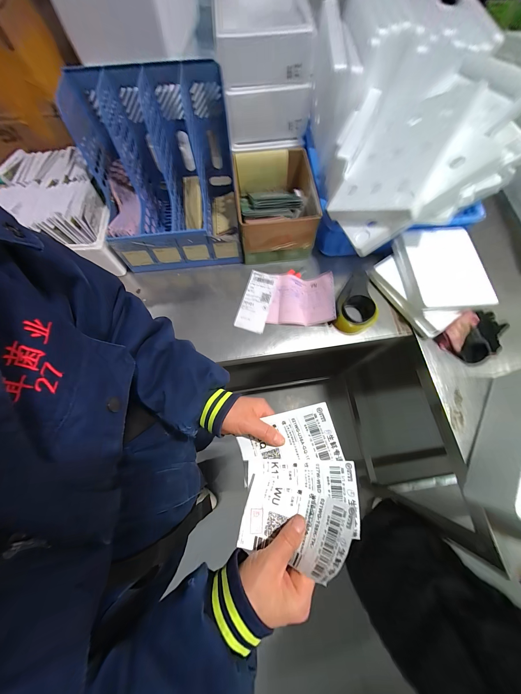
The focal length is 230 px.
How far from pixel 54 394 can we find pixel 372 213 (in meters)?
0.597

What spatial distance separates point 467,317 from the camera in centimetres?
55.8

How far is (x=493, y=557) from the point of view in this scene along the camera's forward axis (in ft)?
1.570

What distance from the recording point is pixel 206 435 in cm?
102.9

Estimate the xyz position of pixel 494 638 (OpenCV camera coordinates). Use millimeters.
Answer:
(388, 485, 388)

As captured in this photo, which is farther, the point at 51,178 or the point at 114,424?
the point at 51,178

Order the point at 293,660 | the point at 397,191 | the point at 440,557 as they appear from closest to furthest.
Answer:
the point at 397,191 → the point at 440,557 → the point at 293,660

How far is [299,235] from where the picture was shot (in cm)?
59.4

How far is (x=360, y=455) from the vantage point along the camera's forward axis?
1041 millimetres

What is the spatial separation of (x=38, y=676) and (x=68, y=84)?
0.854 metres

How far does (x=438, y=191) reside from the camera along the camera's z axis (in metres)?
0.438

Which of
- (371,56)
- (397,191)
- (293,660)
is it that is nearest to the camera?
(397,191)

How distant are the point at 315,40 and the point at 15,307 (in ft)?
2.869

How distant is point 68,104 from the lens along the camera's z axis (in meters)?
0.509

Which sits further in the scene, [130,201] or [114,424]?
[130,201]

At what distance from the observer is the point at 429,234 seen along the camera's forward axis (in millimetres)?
611

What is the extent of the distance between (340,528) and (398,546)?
0.598 meters

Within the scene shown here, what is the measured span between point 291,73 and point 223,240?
46.9cm

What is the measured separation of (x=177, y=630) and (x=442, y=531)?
70.4 cm

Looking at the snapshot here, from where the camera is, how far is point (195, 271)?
682mm

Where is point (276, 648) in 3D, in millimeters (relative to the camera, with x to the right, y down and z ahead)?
(69, 1322, 1024)

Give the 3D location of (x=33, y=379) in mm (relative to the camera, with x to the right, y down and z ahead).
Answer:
(-153, 22, 158)
